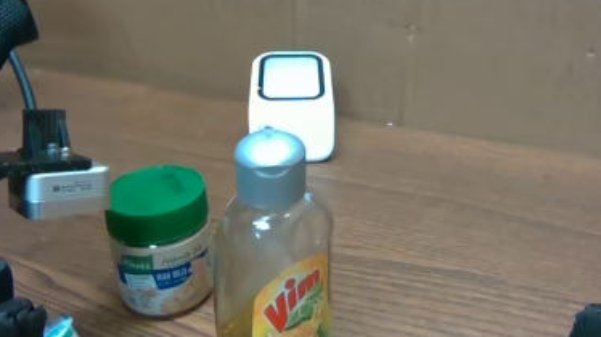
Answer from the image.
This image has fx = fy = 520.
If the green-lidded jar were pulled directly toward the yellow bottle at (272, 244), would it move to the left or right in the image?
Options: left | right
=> right
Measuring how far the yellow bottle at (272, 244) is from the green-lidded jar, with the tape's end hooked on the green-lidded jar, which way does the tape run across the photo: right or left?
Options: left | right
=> right
